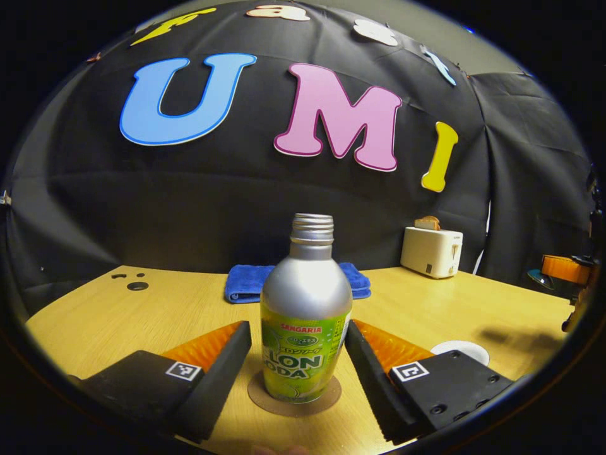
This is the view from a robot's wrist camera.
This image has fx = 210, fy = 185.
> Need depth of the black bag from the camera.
no black bag visible
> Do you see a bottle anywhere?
yes
